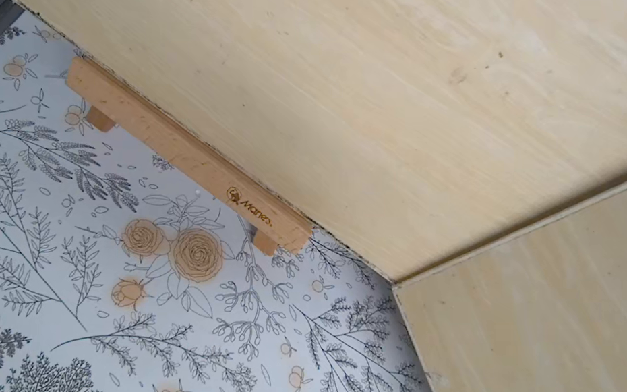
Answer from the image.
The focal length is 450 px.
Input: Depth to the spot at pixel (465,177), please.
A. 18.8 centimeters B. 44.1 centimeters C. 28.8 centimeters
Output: C. 28.8 centimeters
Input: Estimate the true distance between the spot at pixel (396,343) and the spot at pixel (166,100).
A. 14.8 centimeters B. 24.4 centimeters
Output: B. 24.4 centimeters
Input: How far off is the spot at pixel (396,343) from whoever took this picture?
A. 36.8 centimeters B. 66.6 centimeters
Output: A. 36.8 centimeters
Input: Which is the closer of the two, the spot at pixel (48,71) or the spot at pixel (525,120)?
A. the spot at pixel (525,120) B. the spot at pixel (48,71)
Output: A. the spot at pixel (525,120)
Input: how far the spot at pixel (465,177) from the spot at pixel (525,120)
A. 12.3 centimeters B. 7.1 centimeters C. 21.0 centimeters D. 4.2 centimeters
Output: D. 4.2 centimeters
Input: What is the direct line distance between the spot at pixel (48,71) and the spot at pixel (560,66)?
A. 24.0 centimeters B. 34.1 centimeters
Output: B. 34.1 centimeters
